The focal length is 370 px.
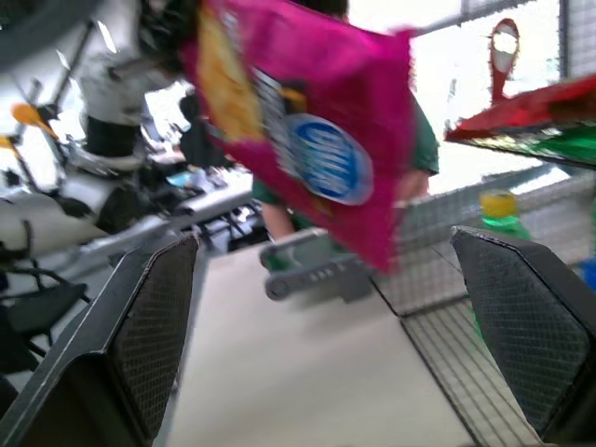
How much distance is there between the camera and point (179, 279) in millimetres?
85

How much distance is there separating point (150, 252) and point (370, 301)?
0.441 m

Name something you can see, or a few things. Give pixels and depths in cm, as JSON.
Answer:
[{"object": "bag", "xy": [307, 140], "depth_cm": 20.6}]

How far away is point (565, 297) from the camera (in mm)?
62

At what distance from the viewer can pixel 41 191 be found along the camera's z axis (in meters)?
0.364

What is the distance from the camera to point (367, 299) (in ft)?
1.616

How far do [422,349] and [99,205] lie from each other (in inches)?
14.13

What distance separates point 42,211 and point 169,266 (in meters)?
0.340

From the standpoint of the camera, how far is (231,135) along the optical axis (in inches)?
10.73

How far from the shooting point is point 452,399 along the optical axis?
12.63 inches

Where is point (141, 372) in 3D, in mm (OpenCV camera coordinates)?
(-27, 26, 64)

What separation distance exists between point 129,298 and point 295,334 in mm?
429

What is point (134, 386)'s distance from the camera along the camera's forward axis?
0.204 ft

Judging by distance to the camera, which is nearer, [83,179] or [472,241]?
[472,241]

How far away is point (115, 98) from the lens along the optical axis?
0.326 m

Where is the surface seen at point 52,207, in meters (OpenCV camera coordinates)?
(-0.230, -0.015, 0.349)

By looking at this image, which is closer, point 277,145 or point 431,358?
point 277,145

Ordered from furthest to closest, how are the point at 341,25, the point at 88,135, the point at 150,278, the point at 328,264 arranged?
1. the point at 328,264
2. the point at 88,135
3. the point at 341,25
4. the point at 150,278
